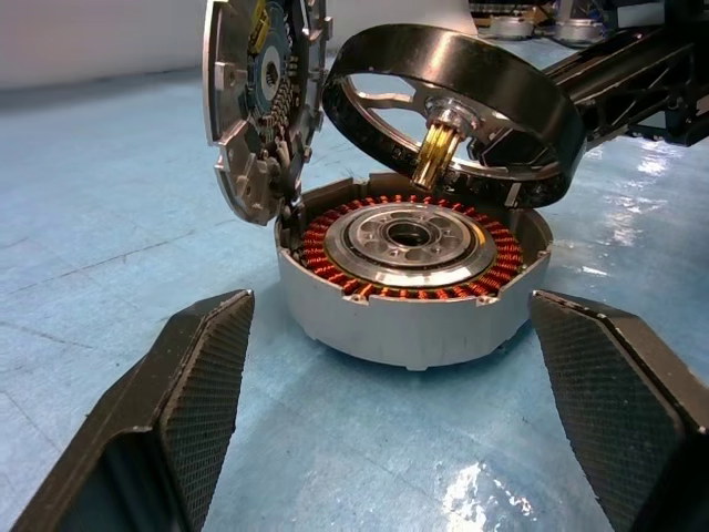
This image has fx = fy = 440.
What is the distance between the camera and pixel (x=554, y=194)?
15.1 centimetres
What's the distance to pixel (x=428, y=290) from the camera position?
12.9 centimetres
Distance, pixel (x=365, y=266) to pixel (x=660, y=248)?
15.5 centimetres
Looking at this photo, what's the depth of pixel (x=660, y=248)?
20.3 centimetres
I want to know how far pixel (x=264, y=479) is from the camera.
10.6 centimetres
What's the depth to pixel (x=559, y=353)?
8.9 centimetres
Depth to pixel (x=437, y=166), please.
14.4 centimetres
